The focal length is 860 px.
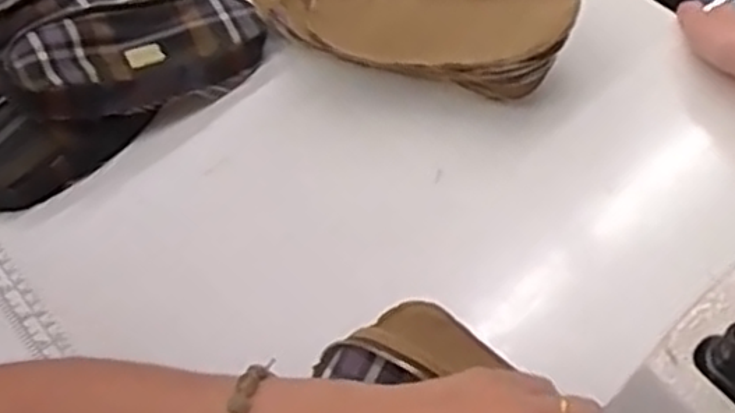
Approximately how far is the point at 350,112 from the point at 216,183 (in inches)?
4.12

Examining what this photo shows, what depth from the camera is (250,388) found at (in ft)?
1.352

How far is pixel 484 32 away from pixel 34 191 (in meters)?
0.315

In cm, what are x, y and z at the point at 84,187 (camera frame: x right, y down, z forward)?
(-18.9, -1.3, 57.2)

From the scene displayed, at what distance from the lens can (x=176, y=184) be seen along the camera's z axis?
57.1 cm

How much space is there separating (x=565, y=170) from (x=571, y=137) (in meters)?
0.025

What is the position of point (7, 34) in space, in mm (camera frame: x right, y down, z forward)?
(-244, -117, 579)

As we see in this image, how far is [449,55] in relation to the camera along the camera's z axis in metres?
0.576

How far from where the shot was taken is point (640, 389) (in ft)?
0.883

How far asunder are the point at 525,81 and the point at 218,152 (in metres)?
0.215

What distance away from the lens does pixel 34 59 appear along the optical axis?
55.8 cm

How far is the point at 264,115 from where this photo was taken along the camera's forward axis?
1.959ft

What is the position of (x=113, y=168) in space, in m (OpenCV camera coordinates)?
(-0.173, -0.026, 0.584)

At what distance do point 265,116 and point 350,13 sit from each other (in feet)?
0.315

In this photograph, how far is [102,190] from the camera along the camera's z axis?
57.2 cm

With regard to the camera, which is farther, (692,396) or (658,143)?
(658,143)

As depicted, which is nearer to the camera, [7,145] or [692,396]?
[692,396]

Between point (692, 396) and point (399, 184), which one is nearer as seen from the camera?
point (692, 396)

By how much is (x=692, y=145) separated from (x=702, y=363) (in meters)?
0.364

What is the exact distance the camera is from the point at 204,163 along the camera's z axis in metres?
0.580

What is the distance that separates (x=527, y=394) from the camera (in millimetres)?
417
